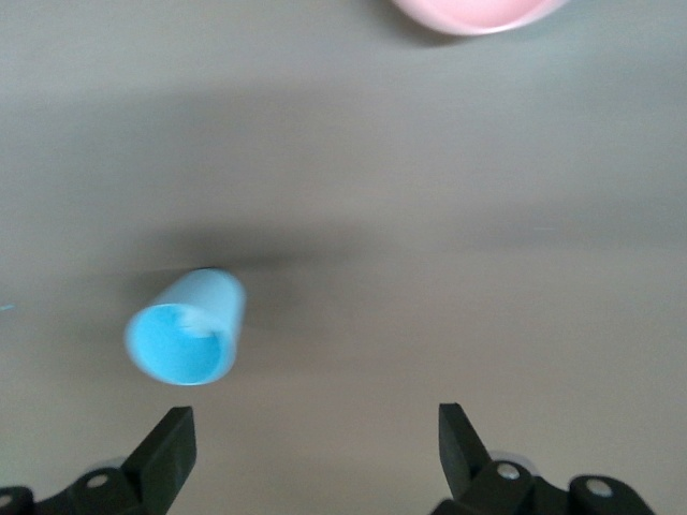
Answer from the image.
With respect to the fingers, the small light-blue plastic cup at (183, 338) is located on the left.
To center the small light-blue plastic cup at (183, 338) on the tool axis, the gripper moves 12.5 cm to the left and 2.8 cm down.
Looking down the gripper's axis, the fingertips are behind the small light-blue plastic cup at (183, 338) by 18.4 cm.
